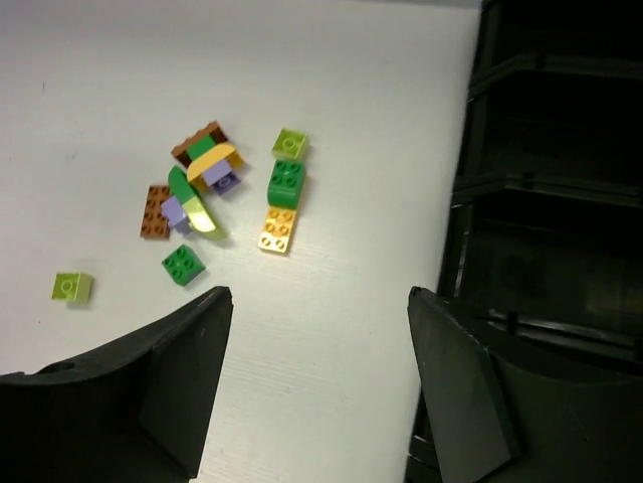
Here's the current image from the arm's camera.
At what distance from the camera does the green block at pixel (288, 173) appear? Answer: It's about 421 mm away.
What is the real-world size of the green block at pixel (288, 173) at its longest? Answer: I'd say 50 mm.
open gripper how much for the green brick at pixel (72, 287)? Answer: Close to 38 mm.
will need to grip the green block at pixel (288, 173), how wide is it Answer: That'd be about 34 mm.
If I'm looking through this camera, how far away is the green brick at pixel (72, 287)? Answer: Around 433 mm.
